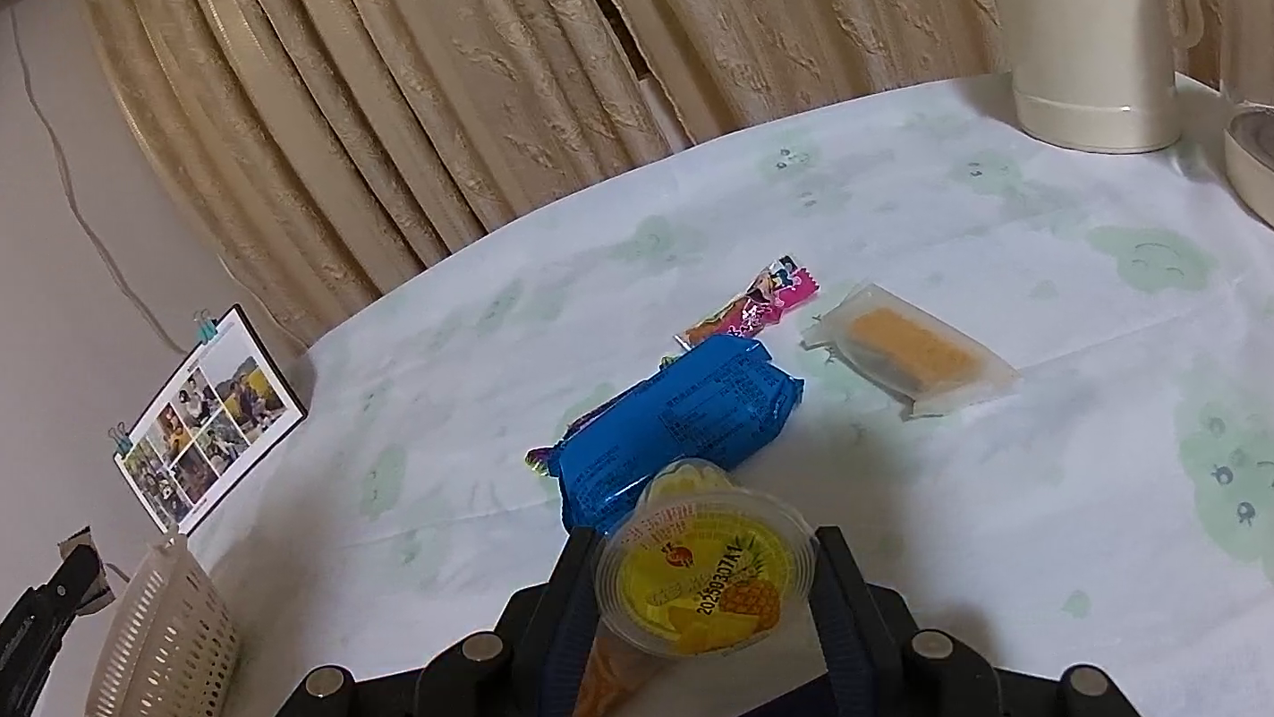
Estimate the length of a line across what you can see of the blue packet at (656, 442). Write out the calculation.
True size ~ 9.1 cm
Endpoints: (562, 501), (779, 367)
Apparent size = sqrt((779 - 562)**2 + (501 - 367)**2) = 255 px
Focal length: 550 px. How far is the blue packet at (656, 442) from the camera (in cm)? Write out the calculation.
Depth = focal length * true size / apparent size = 550 * 9.1 / 255 = 19.6 cm
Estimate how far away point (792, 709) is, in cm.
10.8
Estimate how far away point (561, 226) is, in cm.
41.3
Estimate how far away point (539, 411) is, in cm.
26.9
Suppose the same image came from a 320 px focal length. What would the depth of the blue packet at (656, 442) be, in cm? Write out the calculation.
Depth = focal length * true size / apparent size = 320 * 9.1 / 255 = 11.4 cm
